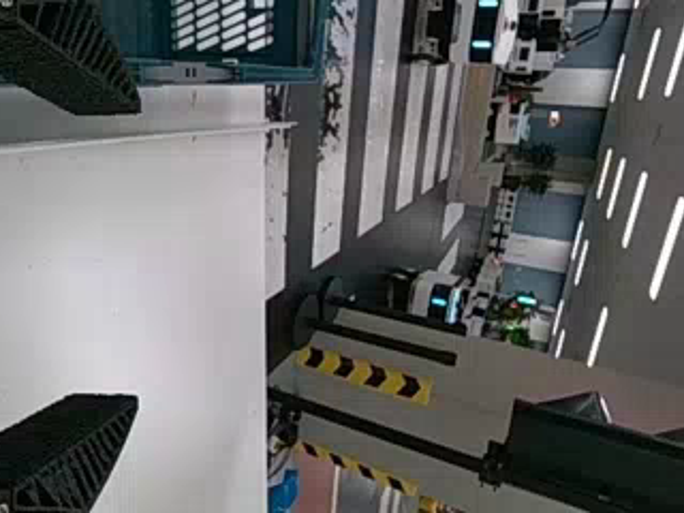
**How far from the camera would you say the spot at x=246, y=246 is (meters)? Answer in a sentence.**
The camera is 0.6 m from the spot at x=246, y=246.

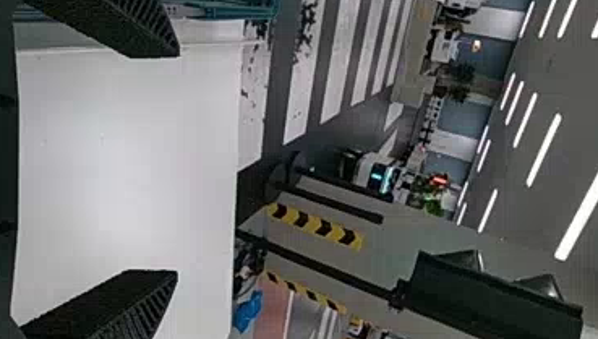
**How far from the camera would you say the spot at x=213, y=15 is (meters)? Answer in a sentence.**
The camera is 0.3 m from the spot at x=213, y=15.

